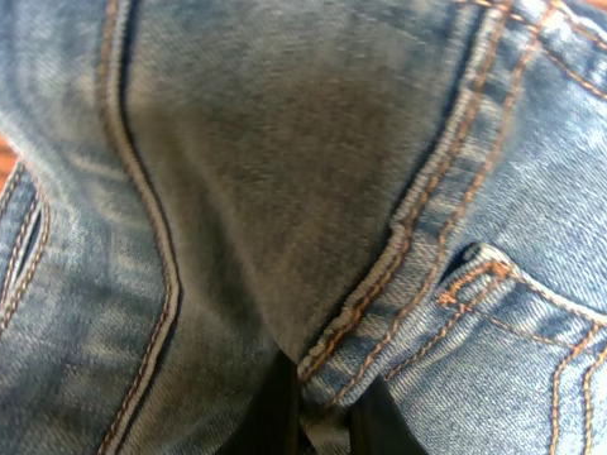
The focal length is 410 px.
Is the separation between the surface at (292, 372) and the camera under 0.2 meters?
yes
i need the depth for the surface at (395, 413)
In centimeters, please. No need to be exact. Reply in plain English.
The surface at (395, 413) is at a depth of 6 centimeters.
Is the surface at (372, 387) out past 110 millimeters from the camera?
no
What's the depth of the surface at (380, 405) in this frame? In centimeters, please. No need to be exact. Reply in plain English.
From the lens, the surface at (380, 405) is about 7 centimeters away.
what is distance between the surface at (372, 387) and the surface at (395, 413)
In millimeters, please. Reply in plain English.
The distance from the surface at (372, 387) to the surface at (395, 413) is 10 millimeters.
